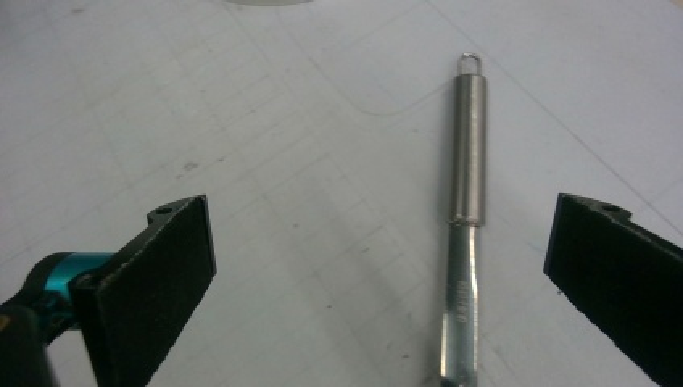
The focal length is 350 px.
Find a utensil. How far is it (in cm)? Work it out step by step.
Position in the image: (467, 145)
Endpoints: (451, 219), (483, 221)
Apparent span = √((483 - 451)² + (221 - 219)²) = 32 px
True span ≈ 1.8 cm
Distance = focal length × true span / apparent span = 350 × 1.8 / 32 = 19.7 cm
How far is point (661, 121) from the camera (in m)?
0.21
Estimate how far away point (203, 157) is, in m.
0.23
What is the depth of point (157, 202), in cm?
22.2
